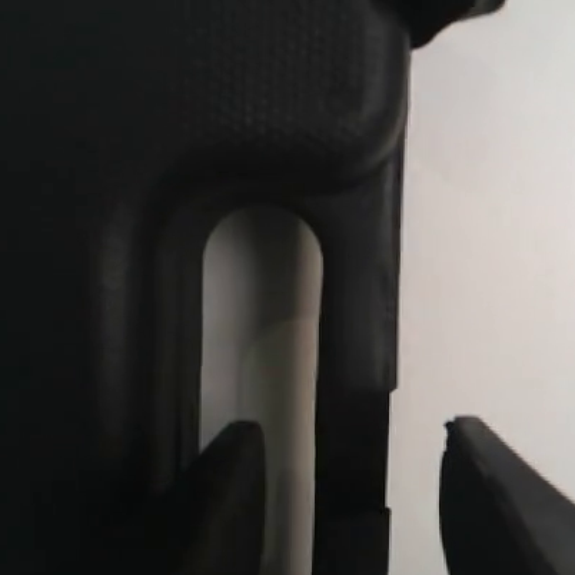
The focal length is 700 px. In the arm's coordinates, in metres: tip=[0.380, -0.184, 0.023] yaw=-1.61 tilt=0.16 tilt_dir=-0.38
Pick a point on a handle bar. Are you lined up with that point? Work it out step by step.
Handle bar: pixel (359, 328)
Spot straight below the gripper: (357, 499)
Gap right in the image ≈ 0.000 m
Gap up in the image ≈ 0.032 m
Image right, in the arm's axes = (cos(yaw), sin(yaw)) = (cos(-1.61), sin(-1.61)) = (-0.039, -0.999)
Image up, in the arm's axes = (-sin(yaw), cos(yaw)) = (0.999, -0.039)
Move = gap right × image right + gap up × image up = 0.000 × (-0.039, -0.999) + 0.032 × (0.999, -0.039) = (0.032, -0.001) m
Goal = tip + move = (0.380, -0.184) + (0.032, -0.001) = (0.412, -0.185) m
Length of the move = √(0.032² + (-0.001)²) = 0.032 m
Lined up (within 0.02 m)? 0.032 ≥ 0.02, so no
